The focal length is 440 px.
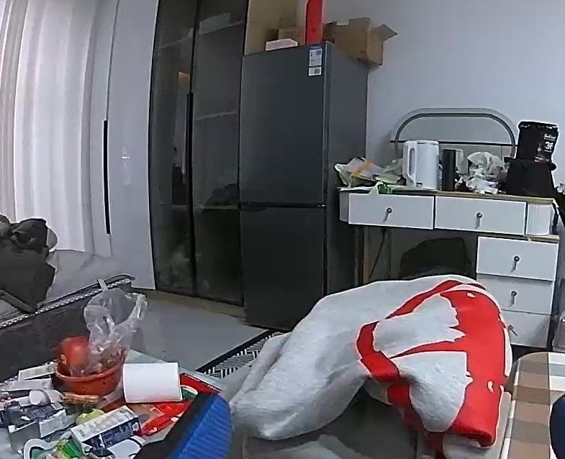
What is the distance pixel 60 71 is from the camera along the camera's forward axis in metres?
2.653

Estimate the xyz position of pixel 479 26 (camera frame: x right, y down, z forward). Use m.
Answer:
(0.954, -1.095, 2.001)

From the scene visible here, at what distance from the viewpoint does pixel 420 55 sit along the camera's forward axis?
2.194 meters

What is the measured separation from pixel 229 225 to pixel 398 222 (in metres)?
0.942

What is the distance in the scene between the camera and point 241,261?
7.429 feet

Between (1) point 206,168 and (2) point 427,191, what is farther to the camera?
(1) point 206,168

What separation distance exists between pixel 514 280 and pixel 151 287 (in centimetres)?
206.7

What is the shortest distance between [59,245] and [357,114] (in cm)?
205.8

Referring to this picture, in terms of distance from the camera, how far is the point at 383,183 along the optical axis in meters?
1.859

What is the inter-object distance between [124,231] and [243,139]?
1.096 m

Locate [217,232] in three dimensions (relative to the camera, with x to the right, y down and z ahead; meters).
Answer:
(-0.358, 0.013, 2.425)

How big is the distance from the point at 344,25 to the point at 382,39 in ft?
0.740

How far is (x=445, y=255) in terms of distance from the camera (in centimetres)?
201.2

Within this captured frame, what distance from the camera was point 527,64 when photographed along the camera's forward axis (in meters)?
1.879

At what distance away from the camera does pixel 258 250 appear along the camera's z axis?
2.205 metres

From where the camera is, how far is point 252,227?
221.2cm

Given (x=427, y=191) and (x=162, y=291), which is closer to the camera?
(x=427, y=191)

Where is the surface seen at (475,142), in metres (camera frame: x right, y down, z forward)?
(0.913, -0.445, 2.004)

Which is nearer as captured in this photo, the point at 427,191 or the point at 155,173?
the point at 427,191

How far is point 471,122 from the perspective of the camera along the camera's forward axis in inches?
79.19

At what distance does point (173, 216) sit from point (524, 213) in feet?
6.192
